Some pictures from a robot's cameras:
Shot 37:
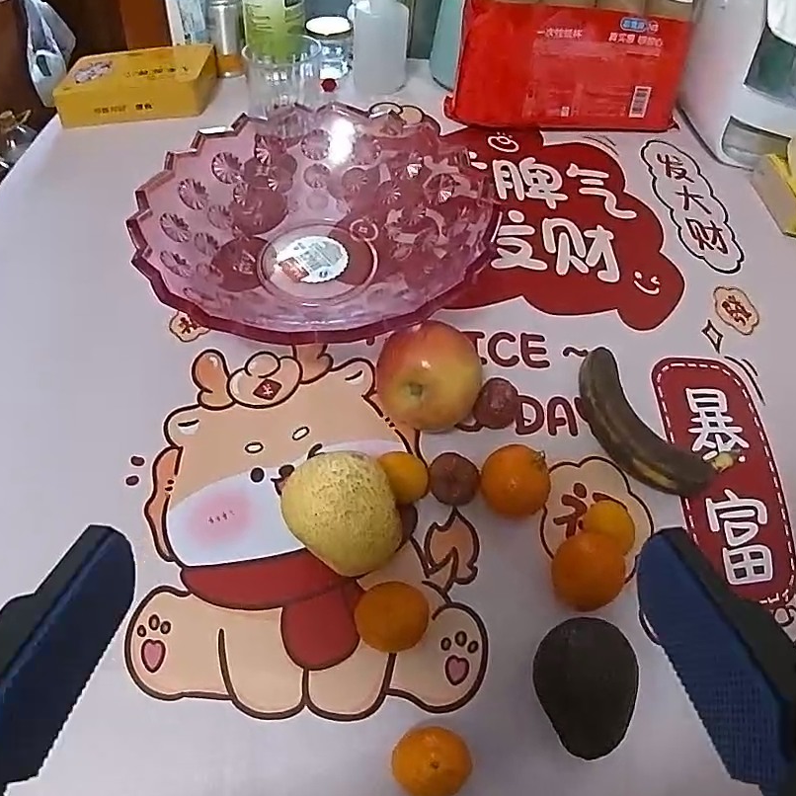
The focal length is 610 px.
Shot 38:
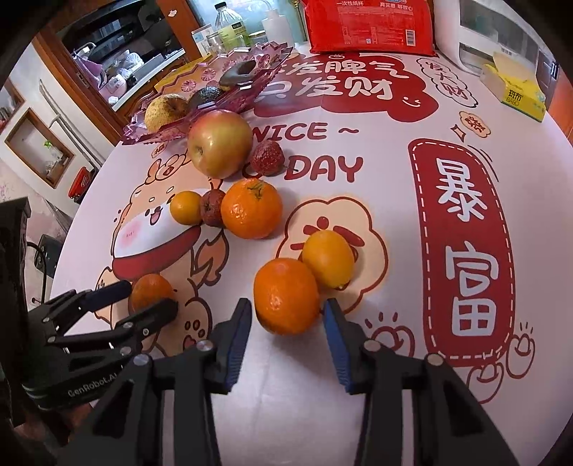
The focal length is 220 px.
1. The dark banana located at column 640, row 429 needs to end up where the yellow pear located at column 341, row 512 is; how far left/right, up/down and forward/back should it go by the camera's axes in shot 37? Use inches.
Left 8 inches, down 1 inch, back 3 inches.
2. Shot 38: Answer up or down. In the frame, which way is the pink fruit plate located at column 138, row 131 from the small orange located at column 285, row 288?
Up.
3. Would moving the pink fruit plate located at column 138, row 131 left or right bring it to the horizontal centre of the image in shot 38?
Right.
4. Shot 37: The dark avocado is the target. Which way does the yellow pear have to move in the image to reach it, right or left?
Right.
